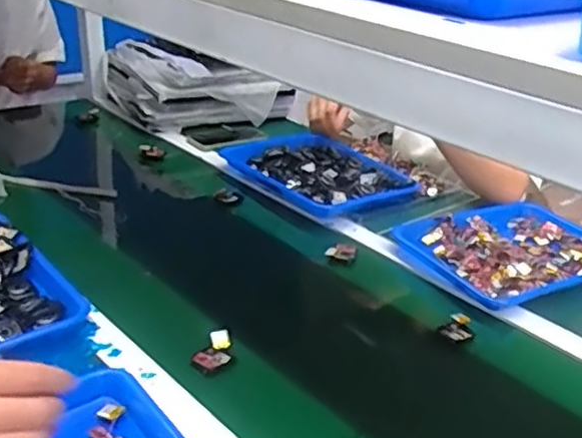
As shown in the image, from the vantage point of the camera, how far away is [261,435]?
26.51 inches

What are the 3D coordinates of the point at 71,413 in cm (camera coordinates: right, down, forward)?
(-21.1, 19.0, 65.6)

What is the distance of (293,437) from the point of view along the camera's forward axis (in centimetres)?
65.3

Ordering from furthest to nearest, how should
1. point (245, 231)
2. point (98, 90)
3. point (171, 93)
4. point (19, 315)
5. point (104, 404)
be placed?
1. point (98, 90)
2. point (171, 93)
3. point (245, 231)
4. point (19, 315)
5. point (104, 404)

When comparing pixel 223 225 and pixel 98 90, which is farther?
pixel 98 90

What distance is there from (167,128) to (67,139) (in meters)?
0.467

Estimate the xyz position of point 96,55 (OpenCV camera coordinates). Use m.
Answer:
(-0.414, -0.352, 1.465)

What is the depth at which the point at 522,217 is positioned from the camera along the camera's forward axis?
106.4cm

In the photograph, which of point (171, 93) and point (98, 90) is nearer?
point (171, 93)

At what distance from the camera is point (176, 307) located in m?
0.909

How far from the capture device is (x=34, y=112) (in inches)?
62.78

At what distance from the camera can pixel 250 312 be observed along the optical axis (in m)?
1.150

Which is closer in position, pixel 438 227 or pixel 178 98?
pixel 438 227

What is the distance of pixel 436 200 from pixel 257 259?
1.085ft

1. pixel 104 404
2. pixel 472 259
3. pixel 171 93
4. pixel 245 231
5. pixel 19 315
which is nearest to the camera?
pixel 104 404

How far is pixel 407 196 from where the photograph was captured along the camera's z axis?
111.4 cm

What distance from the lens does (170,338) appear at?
904 mm

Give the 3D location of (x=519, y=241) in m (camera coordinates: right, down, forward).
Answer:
(0.360, 0.035, 0.993)

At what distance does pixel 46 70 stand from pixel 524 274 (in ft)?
4.592

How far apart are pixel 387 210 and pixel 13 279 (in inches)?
22.40

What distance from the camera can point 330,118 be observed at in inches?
44.01

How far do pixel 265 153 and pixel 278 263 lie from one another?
0.680 feet

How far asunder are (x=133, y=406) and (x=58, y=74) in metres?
1.393
